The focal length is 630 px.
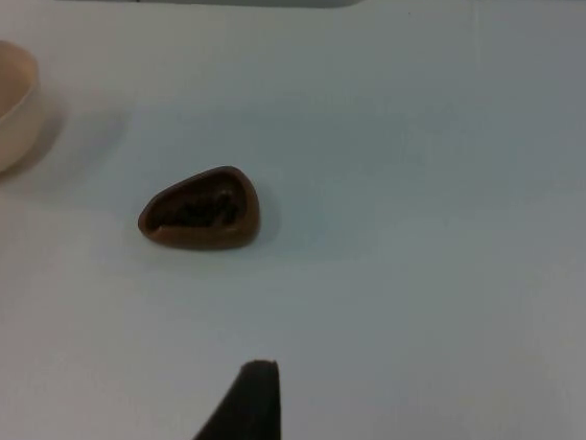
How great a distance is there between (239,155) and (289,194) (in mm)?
68

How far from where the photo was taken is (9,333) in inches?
18.12

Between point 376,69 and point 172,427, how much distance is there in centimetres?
40.4

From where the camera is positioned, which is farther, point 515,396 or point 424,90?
point 424,90

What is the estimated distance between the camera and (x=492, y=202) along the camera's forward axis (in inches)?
20.29

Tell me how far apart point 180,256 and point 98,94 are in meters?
0.234

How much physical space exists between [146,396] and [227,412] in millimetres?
347

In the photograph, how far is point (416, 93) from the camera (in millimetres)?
615

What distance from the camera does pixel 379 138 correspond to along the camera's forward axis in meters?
0.575

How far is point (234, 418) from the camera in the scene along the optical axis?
0.094m

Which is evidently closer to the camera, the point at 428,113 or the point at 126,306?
the point at 126,306

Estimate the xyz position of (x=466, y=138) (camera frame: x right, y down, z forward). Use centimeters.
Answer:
(15.5, -7.3, 56.8)

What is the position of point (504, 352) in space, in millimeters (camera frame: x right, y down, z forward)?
(142, 89, 425)

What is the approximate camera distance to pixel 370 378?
41.8 centimetres

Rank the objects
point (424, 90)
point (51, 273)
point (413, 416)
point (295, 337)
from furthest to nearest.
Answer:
point (424, 90) > point (51, 273) > point (295, 337) > point (413, 416)

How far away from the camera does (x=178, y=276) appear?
1.591ft

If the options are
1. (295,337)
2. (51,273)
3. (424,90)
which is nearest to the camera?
(295,337)

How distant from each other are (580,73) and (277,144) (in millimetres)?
305

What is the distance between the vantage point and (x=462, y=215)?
50.8 cm

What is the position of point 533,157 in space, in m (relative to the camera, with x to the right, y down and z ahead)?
(0.206, -0.054, 0.547)

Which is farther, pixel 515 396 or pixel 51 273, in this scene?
pixel 51 273

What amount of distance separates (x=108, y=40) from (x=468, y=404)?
0.535 metres

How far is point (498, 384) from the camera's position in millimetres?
410
